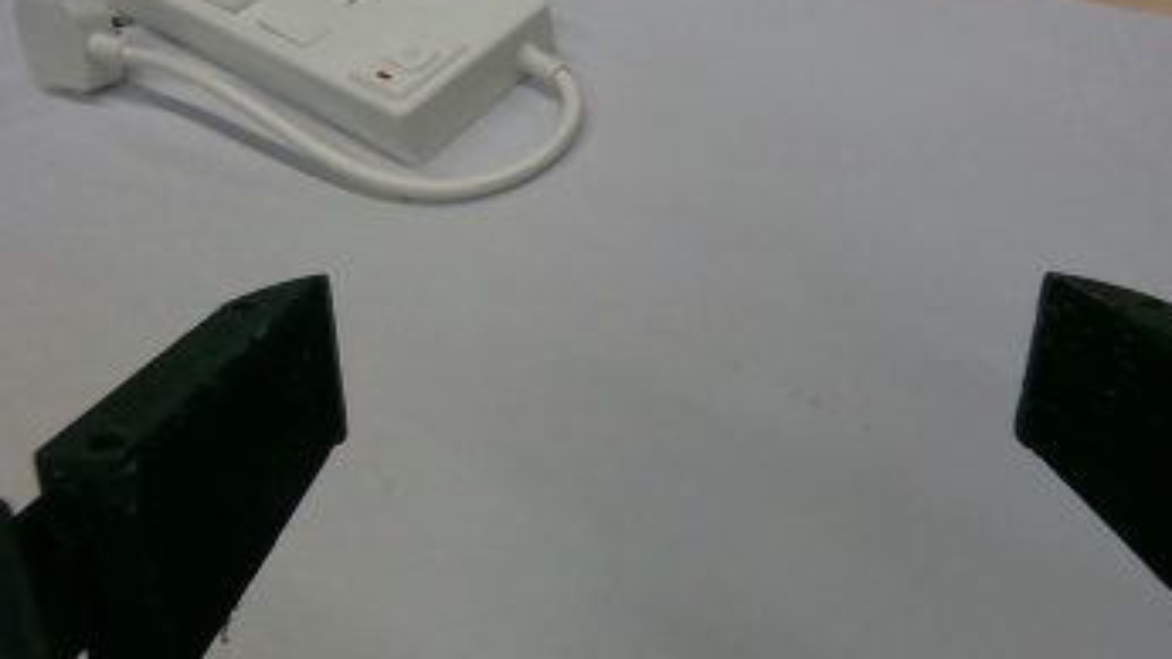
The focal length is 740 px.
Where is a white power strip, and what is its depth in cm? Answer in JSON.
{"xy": [368, 28], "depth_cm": 28.9}
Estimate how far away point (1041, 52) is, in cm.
29.8
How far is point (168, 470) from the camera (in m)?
0.061
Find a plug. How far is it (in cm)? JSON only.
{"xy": [59, 22], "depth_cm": 29.3}
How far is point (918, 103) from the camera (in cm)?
28.2
